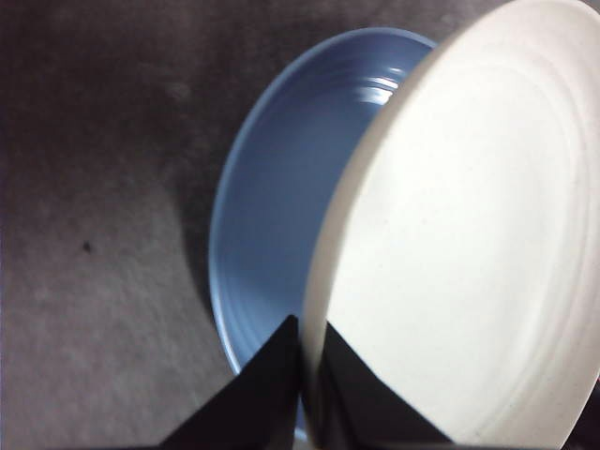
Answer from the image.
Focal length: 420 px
(1) Let me know the depth of the blue plate at x=281, y=197.
Solution: about 198 mm
(2) What's nearer the camera in this picture, point x=128, y=48 or point x=345, y=427?
Solution: point x=345, y=427
(3) Between point x=128, y=48 and point x=324, y=383, how far is it?
Solution: about 143 mm
(4) depth from camera for point x=322, y=106
Solution: about 203 mm
